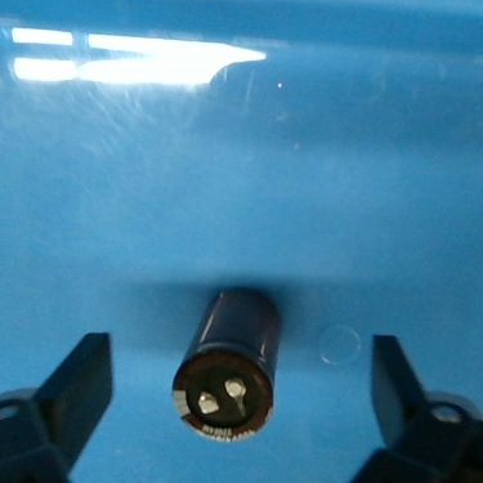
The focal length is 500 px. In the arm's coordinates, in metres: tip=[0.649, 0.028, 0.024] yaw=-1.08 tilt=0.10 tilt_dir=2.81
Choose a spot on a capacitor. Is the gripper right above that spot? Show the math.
Capacitor: pixel (231, 365)
Where the gripper would land: (240, 368)
Error right in the image ≈ 0.001 m
Error up in the image ≈ 0.015 m
Image right, in the arm's axes = (cos(yaw), sin(yaw)) = (cos(-1.08), sin(-1.08)) = (0.471, -0.882)
Image up, in the arm's axes = (-sin(yaw), cos(yaw)) = (0.882, 0.471)
Move = error right × image right + error up × image up = 0.001 × (0.471, -0.882) + 0.015 × (0.882, 0.471) = (0.014, 0.006) m
New position = tip + move = (0.649, 0.028) + (0.014, 0.006) = (0.663, 0.034) m
Distance to move = √(0.014² + 0.006²) = 0.015 m
Lined up (within 0.02 m)? 0.015 < 0.02, so yes
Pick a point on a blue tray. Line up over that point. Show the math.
Blue tray: pixel (474, 200)
Where the gripper would land: (240, 368)
Error right in the image ≈ 0.080 m
Error up in the image ≈ 0.052 m
Image right, in the arm's axes = (cos(yaw), sin(yaw)) = (cos(-1.08), sin(-1.08)) = (0.471, -0.882)
Image up, in the arm's axes = (-sin(yaw), cos(yaw)) = (0.882, 0.471)
Move = error right × image right + error up × image up = 0.080 × (0.471, -0.882) + 0.052 × (0.882, 0.471) = (0.084, -0.046) m
New position = tip + move = (0.649, 0.028) + (0.084, -0.046) = (0.733, -0.018) m
Distance to move = √(0.084² + (-0.046)²) = 0.096 m
Lined up to begin with (within 0.02 m)? 0.096 ≥ 0.02, so no
